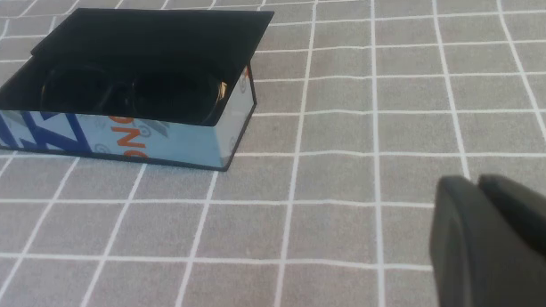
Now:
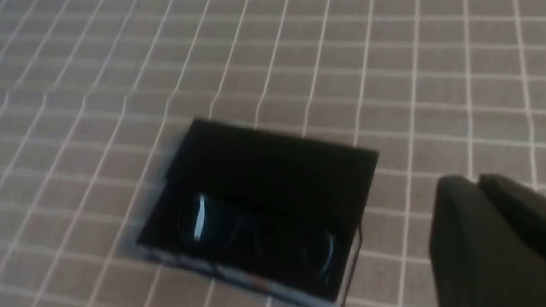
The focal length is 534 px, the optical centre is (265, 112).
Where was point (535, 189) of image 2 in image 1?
[441, 47]
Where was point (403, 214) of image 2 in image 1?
[303, 79]
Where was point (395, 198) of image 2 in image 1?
[293, 69]
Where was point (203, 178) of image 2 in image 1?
[75, 47]
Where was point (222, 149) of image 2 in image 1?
[101, 25]
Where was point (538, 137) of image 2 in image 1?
[441, 11]
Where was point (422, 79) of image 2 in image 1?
out of view
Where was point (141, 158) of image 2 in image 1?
[15, 63]
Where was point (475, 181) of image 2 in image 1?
[377, 48]
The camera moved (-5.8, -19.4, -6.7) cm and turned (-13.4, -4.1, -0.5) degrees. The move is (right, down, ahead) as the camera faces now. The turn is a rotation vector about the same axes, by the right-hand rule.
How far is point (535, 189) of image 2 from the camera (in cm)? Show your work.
Same point in image 1: (441, 47)
Lens distortion: small
Corrected for the turn = (441, 47) rotated by (13.4, 4.1, 0.5) degrees = (498, -88)
Shift in y = -88 − 189 = -277 px
Pixels from centre = -88 − 112 = -200 px
Depth = (focal length × move down − pixels from centre × move ahead) ÷ shift = (534 × (-19.4) − (-200) × (-6.7)) ÷ (-277) = (-10359.6 − 1340) ÷ (-277) = -11699.6 ÷ (-277) = 42.2 cm
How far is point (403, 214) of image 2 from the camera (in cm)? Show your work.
Same point in image 1: (303, 79)
Lens distortion: small
Corrected for the turn = (303, 79) rotated by (13.4, 4.1, 0.5) degrees = (345, -51)
Shift in y = -51 − 214 = -265 px
Pixels from centre = -51 − 112 = -163 px
Depth = (focal length × move down − pixels from centre × move ahead) ÷ shift = (534 × (-19.4) − (-163) × (-6.7)) ÷ (-265) = (-10359.6 − 1092.1) ÷ (-265) = -11451.7 ÷ (-265) = 43.2 cm
